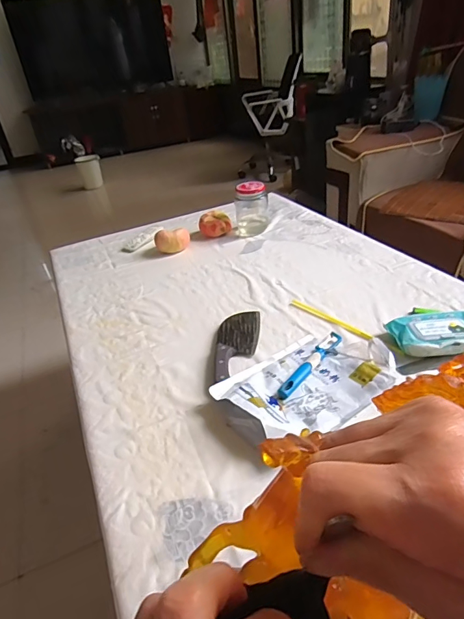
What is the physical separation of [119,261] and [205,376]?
0.57m

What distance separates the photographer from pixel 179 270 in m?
1.08

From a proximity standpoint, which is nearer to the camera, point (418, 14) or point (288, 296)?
point (288, 296)

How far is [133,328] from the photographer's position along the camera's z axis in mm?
888

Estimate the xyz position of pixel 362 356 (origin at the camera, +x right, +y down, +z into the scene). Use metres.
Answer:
(0.224, 0.080, 0.721)

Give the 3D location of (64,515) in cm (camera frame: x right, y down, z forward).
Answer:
(-44.8, 55.3, 113.1)

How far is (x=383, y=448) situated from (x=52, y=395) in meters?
1.46

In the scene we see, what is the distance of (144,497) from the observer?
0.54 m

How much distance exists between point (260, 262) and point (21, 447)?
0.89 metres

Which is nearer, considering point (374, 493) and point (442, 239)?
point (374, 493)

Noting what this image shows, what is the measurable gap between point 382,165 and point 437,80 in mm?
526

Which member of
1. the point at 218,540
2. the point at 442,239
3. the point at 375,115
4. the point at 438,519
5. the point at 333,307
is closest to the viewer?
the point at 438,519

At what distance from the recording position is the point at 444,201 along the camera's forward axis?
61.37 inches

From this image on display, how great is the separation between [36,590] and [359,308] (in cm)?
97.0

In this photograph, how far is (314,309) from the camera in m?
0.86

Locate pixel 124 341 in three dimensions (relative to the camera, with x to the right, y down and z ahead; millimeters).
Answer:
(-216, 63, 849)

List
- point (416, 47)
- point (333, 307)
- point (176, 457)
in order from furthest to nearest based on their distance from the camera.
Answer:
1. point (416, 47)
2. point (333, 307)
3. point (176, 457)

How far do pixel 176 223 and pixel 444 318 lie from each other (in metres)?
0.90

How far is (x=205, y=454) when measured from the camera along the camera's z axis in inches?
23.20

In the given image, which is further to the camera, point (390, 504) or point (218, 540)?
point (218, 540)

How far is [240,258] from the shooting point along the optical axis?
43.71 inches

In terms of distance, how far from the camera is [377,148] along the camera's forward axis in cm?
173.8

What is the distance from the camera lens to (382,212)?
1709mm
